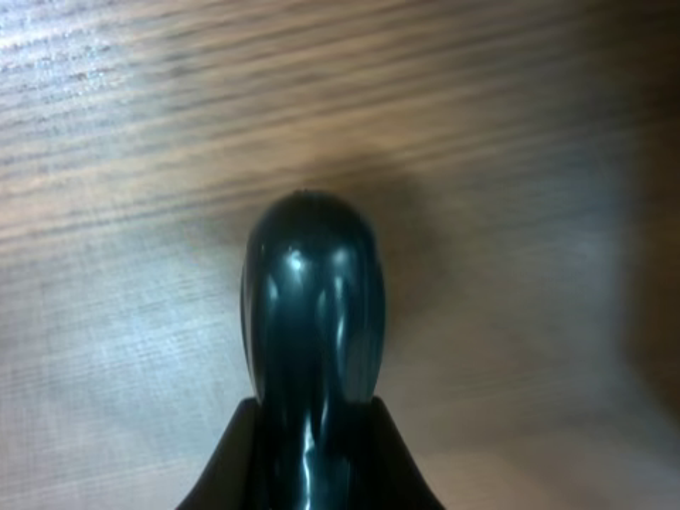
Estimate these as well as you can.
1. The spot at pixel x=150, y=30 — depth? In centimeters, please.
7.2 centimetres
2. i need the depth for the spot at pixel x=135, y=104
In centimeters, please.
7.7 centimetres
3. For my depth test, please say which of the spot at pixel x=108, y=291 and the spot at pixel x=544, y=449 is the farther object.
the spot at pixel x=544, y=449
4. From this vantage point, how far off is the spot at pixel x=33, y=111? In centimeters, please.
7.5 centimetres
